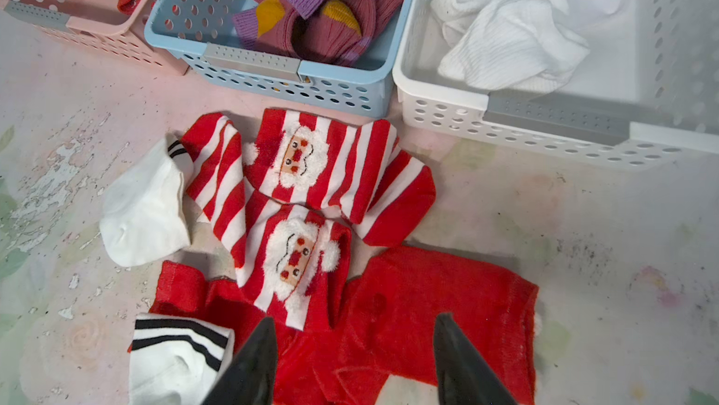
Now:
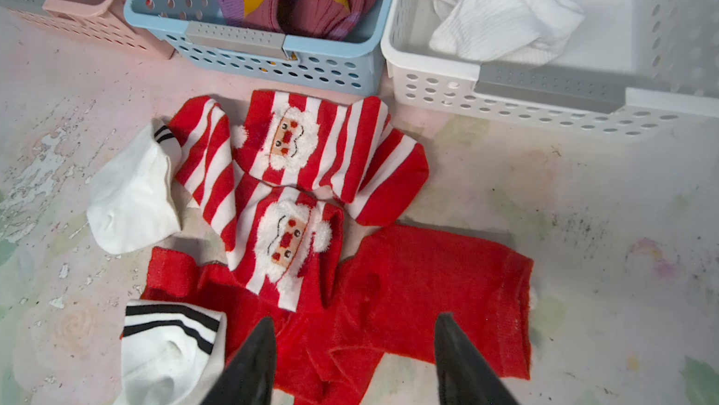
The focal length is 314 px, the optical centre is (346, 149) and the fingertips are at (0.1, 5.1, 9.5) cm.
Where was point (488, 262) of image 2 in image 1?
[494, 286]
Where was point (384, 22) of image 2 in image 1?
[396, 50]
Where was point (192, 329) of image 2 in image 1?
[200, 345]
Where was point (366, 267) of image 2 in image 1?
[373, 288]
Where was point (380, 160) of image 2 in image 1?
[388, 181]
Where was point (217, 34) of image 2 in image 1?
[234, 56]
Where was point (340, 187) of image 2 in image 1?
[349, 207]
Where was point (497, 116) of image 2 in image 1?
[503, 142]
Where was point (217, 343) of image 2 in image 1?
[225, 360]
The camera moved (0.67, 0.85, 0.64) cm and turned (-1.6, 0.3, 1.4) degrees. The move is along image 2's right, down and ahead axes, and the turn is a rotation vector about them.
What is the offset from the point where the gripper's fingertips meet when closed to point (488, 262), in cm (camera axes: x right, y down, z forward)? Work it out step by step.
Match in image 1: (494, 286)
Lens distortion: small, but non-square pixels can throw off triangulation
Depth: about 22.6 cm
Right of the camera: about 10.2 cm
Down from the camera: about 7.6 cm
Offset = (right, down, depth) - fingertips = (10.2, 7.6, 22.6) - (0.1, 5.1, 9.5) = (10.1, 2.5, 13.1) cm
Between the fingers? no
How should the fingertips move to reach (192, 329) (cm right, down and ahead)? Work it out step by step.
Match in image 1: (200, 345)
Lens distortion: small
Corrected for the turn = (200, 345) rotated by (1.6, -0.3, -1.4) degrees = (205, 337)
Shift in x = 205 - 192 = 13 px
Pixels from centre = 205 - 346 = -141 px
Depth = (focal length * move right - pixels from centre * move ahead) / shift = (314 * 0.67 - (-141) * 0.64) / 13 = (210.38 - (-90.24)) / 13 = 300.62 / 13 = 23.1 cm
Right of the camera: about -11.4 cm
Down from the camera: about 12.4 cm
Offset = (right, down, depth) - fingertips = (-11.4, 12.4, 23.1) - (0.1, 5.1, 9.5) = (-11.5, 7.3, 13.6) cm
Between the fingers? no
